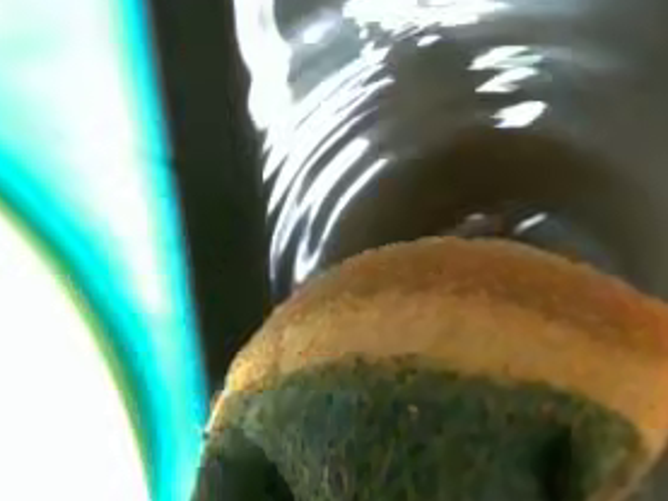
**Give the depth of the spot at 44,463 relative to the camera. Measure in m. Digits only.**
0.178

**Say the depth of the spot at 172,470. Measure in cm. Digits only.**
17.3

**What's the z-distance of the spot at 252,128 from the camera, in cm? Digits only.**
15.6

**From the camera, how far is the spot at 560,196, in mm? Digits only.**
150

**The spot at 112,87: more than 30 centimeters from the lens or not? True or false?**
false

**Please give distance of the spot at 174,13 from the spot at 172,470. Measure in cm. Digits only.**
9.6

